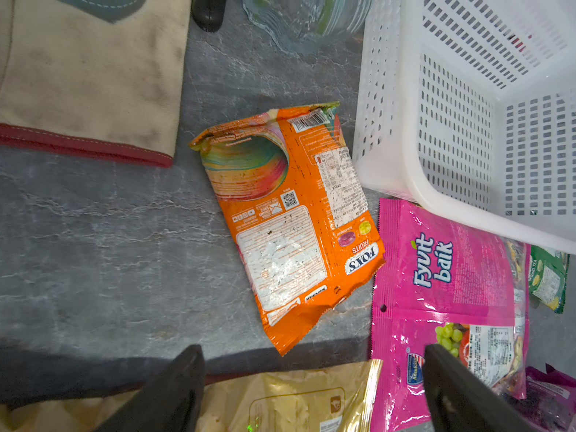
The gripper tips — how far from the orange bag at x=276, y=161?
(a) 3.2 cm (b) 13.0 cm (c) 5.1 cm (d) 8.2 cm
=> (b)
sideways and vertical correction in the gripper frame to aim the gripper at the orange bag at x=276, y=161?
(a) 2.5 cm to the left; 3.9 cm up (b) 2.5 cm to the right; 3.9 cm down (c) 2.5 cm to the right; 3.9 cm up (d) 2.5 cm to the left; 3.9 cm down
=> (a)
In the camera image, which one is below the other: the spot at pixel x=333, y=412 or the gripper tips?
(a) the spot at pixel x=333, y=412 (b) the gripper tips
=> (a)
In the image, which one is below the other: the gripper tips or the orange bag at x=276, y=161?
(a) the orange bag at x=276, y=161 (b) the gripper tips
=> (b)
